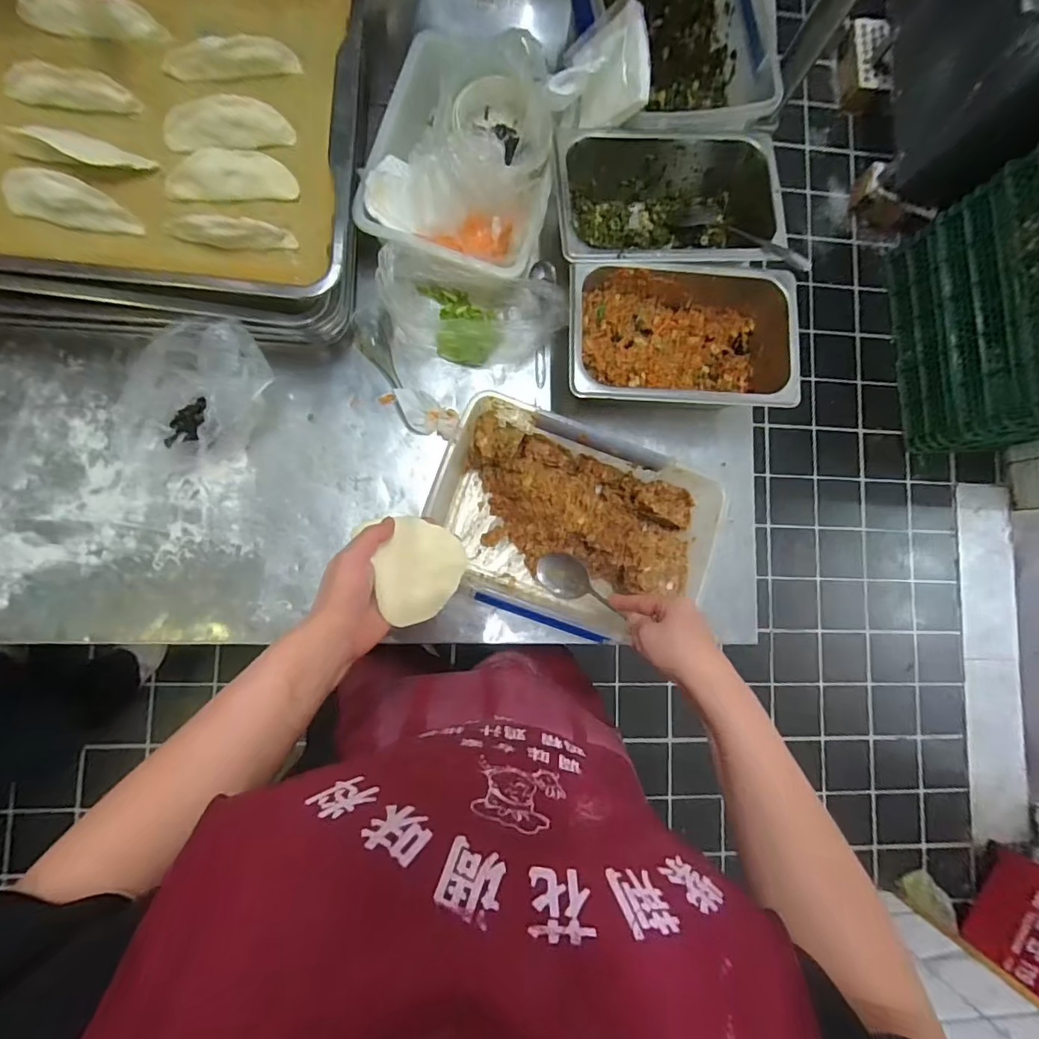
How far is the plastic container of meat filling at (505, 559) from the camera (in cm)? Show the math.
Edge pixels: (434, 479), (706, 579)
Actual span ≈ 33.3 cm
Span in the image = √((706 - 434)² + (579 - 479)²) = 290 px
Focal length ≈ 510 px
Distance from the camera = focal length × actual span / span in the image = 510 × 33.3 / 290 = 58.6 cm
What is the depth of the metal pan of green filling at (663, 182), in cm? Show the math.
Edge pixels: (557, 199), (782, 202)
Actual span ≈ 27.3 cm
Span in the image = √((782 - 557)² + (202 - 199)²) = 225 px
Distance from the camera = focal length × actual span / span in the image = 510 × 27.3 / 225 = 61.9 cm
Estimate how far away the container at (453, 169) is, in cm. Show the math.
Edge pixels: (463, 34), (464, 269)
Actual span ≈ 27.0 cm
Span in the image = √((464 - 463)² + (269 - 34)²) = 235 px
Distance from the camera = focal length × actual span / span in the image = 510 × 27.0 / 235 = 58.6 cm
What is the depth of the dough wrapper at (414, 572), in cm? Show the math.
Edge pixels: (407, 516), (407, 627)
Actual span ≈ 10.6 cm
Span in the image = 627 - 516 = 111 px
Distance from the camera = focal length × actual span / span in the image = 510 × 10.6 / 111 = 48.7 cm
